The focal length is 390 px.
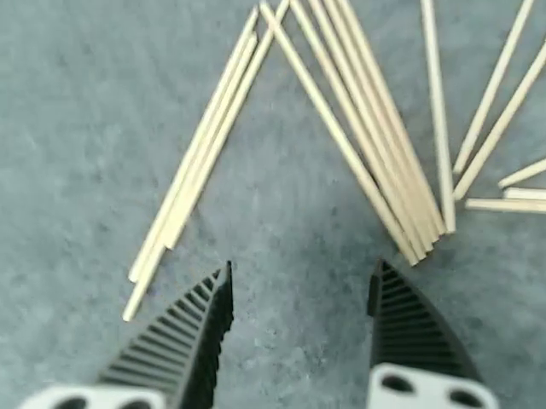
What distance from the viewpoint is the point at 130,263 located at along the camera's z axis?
0.201 metres

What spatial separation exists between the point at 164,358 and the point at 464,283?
6.20 inches

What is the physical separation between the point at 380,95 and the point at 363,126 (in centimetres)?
2.0

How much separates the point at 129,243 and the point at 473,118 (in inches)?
7.69

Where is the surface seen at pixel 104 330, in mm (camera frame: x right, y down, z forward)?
(-79, 65, 193)

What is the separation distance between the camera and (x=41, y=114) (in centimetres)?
22.7

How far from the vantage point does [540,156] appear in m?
0.202

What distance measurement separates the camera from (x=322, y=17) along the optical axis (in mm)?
229

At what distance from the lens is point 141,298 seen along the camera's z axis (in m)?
0.196

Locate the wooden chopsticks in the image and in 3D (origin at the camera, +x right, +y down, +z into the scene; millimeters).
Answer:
(363,128), at (54, -39, 212)

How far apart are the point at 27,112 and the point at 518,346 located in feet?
0.940

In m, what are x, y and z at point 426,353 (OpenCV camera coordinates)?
(0.034, 0.032, 0.083)

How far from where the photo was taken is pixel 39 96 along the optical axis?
0.756 feet

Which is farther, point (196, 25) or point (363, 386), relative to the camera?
point (196, 25)

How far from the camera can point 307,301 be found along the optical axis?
0.625 feet

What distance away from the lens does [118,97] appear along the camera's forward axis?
0.228 meters
